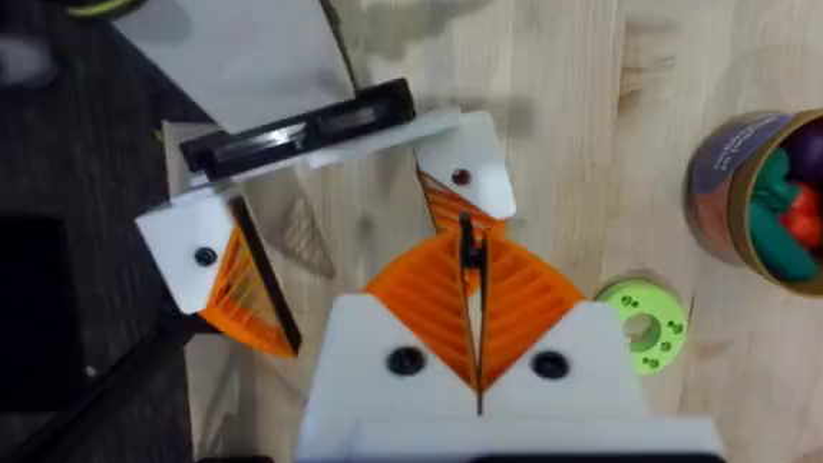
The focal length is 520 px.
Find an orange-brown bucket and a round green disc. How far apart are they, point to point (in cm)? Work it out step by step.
Orange-brown bucket: at (734, 152), depth ≈ 39.1 cm
Round green disc: at (638, 298), depth ≈ 45.4 cm
Gap in the image plane ≈ 12.9 cm
Depth gap = 45.4 - 39.1 = 6.3 cm
Distance = sqrt(gap in the image plane^2 + depth gap^2) = sqrt(12.9^2 + 6.3^2) = 14.4 cm
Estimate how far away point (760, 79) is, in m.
0.443
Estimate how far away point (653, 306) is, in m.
0.457
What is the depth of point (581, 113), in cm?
43.3
